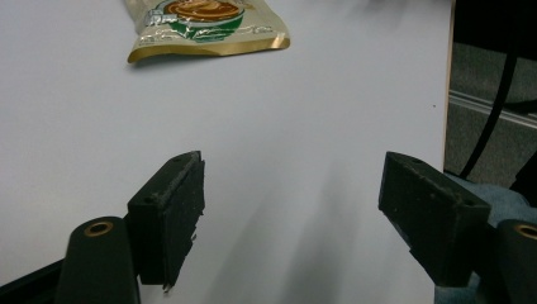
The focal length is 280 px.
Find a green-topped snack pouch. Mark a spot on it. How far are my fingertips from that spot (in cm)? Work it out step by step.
Where the fingertips would meet: pixel (292, 170), depth ≈ 11.4 cm
Green-topped snack pouch: pixel (218, 28), depth ≈ 22.2 cm
Ahead = object depth - fingertip depth = 22.2 - 11.4 = 10.8 cm
Right of the fingertips ≈ -5.0 cm
Down from the fingertips ≈ -10.8 cm
Total distance = √(ahead² + right² + down²) = √(10.8² + (-5.0)² + (-10.8)²) = 16.1 cm
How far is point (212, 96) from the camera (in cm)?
19.4
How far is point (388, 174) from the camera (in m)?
0.094
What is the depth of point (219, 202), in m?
0.146
